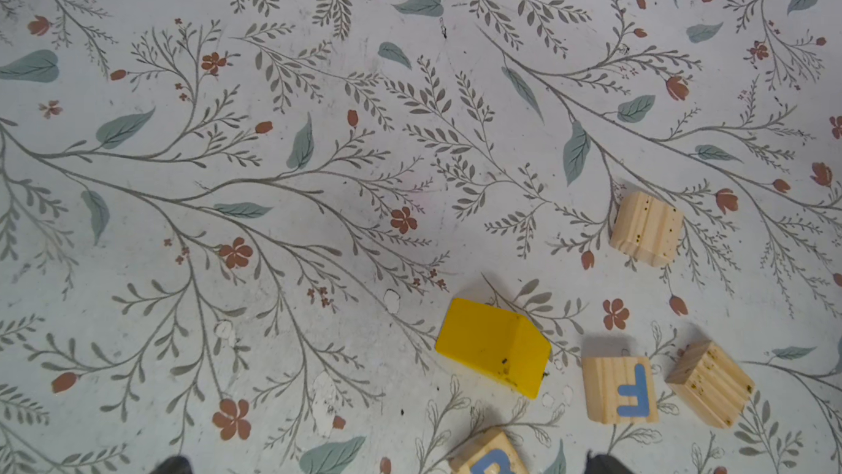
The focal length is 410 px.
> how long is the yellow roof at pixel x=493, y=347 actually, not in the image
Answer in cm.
Around 5.7 centimeters.
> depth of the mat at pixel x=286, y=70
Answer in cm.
Around 24.4 centimeters.
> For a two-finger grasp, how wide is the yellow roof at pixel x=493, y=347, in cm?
Around 3.1 centimeters.
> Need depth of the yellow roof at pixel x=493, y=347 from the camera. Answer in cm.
Around 19.7 centimeters.
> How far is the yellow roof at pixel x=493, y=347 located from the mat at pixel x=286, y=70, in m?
Around 0.186 meters.
